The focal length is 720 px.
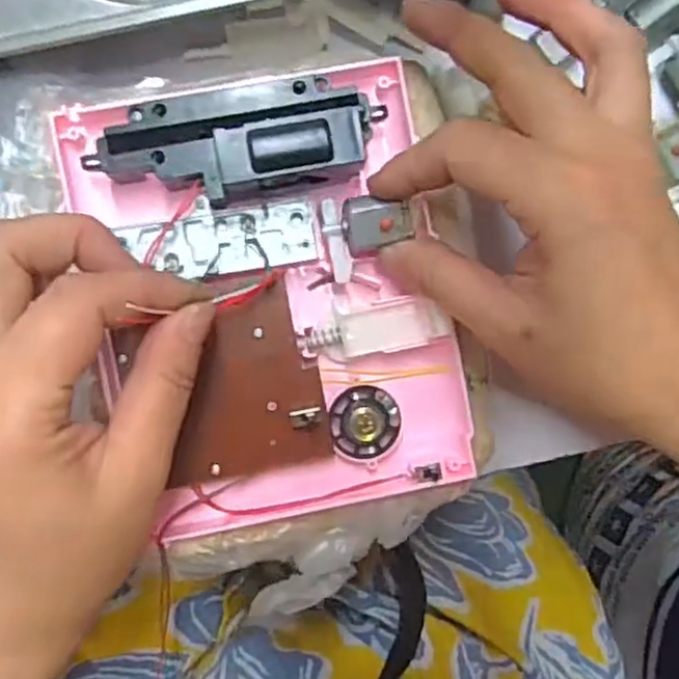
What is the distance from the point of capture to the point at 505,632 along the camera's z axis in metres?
0.386

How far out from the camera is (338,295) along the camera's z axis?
0.926ft

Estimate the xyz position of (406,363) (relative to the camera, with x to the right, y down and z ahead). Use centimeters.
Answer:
(2.6, 1.0, 28.3)

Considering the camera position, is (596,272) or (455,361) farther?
(455,361)

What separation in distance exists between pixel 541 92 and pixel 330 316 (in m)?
0.111

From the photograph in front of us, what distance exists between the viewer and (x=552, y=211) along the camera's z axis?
0.685 ft

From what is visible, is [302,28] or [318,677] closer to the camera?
[302,28]

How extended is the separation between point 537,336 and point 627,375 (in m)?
0.029

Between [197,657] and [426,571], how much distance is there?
12.6cm

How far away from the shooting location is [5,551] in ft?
0.650

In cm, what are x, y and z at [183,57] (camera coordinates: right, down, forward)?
(-6.4, -11.6, 29.4)

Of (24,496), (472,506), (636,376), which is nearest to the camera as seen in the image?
(24,496)

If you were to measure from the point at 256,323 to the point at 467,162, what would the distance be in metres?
0.100

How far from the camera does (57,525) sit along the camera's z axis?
200 millimetres

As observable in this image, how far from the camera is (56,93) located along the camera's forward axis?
0.262 metres

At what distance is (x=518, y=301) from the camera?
0.230 m

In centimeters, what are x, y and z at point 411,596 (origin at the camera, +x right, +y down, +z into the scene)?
(3.5, 12.6, 35.1)

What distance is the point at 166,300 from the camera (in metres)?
0.220

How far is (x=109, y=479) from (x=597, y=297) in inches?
5.98

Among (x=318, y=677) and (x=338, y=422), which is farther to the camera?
(x=318, y=677)

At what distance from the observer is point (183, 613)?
370 millimetres

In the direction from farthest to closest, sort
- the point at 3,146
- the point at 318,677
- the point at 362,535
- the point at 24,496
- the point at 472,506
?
the point at 472,506, the point at 318,677, the point at 362,535, the point at 3,146, the point at 24,496

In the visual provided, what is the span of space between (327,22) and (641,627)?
690 mm
